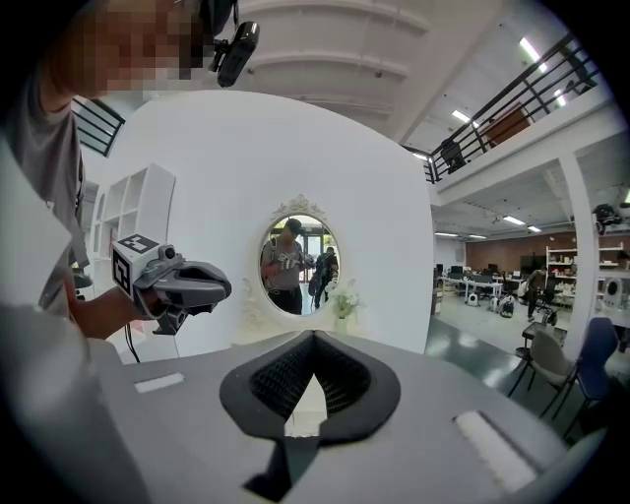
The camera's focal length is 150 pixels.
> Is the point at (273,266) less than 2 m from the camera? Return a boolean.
true
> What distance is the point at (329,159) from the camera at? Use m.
0.851 m
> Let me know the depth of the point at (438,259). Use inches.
185.5 in
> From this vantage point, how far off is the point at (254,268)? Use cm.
80.1 cm
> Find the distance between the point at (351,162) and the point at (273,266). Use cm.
81.5 cm
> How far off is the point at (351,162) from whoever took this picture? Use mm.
864 mm
